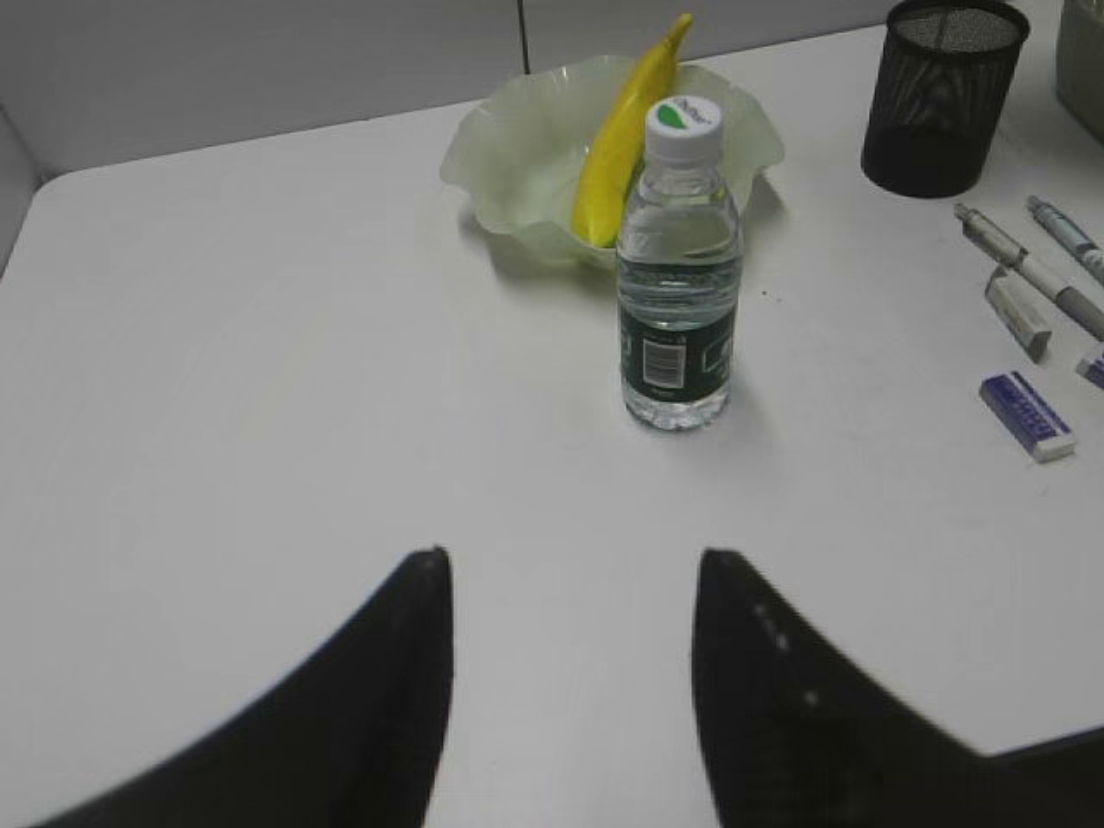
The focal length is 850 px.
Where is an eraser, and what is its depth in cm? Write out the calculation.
Position in the image: (1009, 395)
Edge pixels: (993, 378), (1062, 455)
Span in pixels = √((1062 − 993)² + (455 − 378)²) = 103 px
True span ≈ 5.0 cm
Depth = focal length × true span / span in pixels = 850 × 5.0 / 103 = 41.3 cm
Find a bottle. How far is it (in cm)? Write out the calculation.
Position in the image: (680, 242)
Edge pixels: (618, 263), (740, 263)
Span in pixels = 740 − 618 = 122 px
True span ≈ 5.5 cm
Depth = focal length × true span / span in pixels = 850 × 5.5 / 122 = 38.3 cm
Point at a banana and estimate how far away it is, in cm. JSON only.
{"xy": [618, 145], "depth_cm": 56.2}
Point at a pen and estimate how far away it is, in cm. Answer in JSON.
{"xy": [978, 228], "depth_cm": 53.3}
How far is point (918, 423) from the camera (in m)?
0.44
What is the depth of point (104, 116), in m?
0.65
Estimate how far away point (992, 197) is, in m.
0.56
